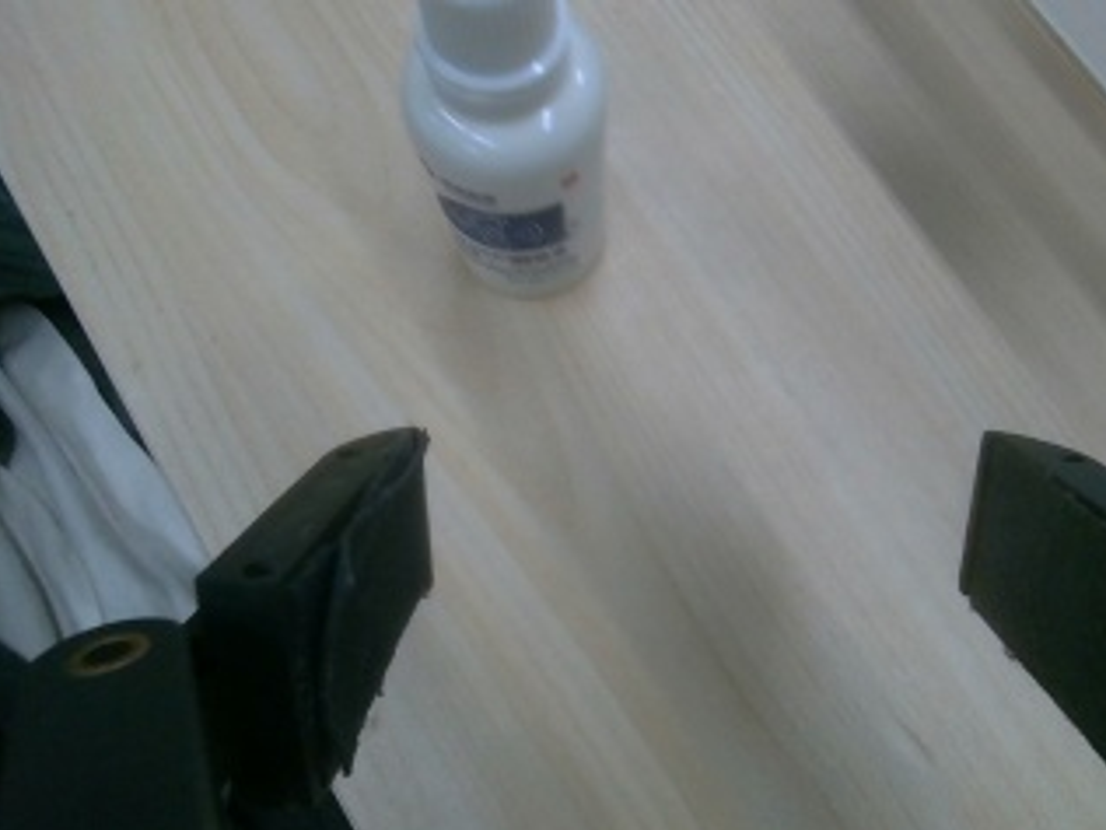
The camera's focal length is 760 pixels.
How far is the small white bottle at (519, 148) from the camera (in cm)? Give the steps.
Actual size ≈ 2.9 cm
Opposite edges: (414, 148), (603, 148)
Size in the image = 603 − 414 = 189 px
Distance from the camera = focal length × actual size / size in the image = 760 × 2.9 / 189 = 11.7 cm
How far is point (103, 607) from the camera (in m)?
0.205
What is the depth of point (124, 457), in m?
0.218
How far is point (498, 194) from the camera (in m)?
0.116
